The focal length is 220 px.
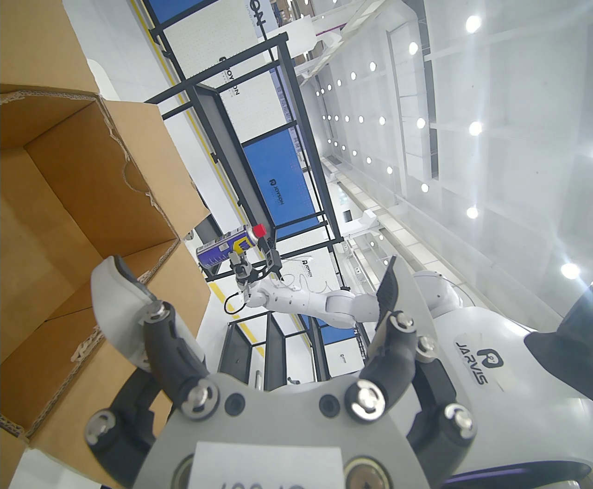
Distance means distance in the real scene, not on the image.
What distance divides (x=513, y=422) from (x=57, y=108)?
70.9 centimetres

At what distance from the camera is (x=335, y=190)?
21.427ft

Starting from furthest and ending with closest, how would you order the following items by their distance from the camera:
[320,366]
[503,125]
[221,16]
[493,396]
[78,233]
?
[503,125], [221,16], [320,366], [78,233], [493,396]

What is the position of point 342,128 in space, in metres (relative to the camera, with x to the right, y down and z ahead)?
(1.773, -3.607, 6.576)

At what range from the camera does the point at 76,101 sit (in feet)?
0.833

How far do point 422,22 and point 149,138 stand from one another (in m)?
5.482

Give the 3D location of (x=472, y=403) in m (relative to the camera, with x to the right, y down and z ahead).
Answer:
(0.272, 0.223, 0.295)

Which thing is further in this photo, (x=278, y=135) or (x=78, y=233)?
(x=278, y=135)

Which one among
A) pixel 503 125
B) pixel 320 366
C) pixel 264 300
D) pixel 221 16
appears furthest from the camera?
pixel 503 125

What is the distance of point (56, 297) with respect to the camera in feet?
0.966

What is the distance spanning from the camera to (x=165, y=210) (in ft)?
1.185

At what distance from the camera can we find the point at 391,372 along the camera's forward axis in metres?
0.067

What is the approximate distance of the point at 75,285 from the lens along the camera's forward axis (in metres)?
0.327

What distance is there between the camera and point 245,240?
22.68 inches

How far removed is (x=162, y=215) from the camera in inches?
14.06

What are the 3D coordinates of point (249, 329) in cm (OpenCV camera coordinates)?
(-35.4, 85.1, 232.6)

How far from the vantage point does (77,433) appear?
0.476 feet

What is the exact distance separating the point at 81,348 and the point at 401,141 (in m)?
6.290

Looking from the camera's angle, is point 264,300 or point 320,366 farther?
point 320,366

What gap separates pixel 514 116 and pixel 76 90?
4.562 metres

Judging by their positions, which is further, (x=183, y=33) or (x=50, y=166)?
(x=183, y=33)

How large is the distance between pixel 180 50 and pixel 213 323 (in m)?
2.878

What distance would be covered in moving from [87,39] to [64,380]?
7.235 ft
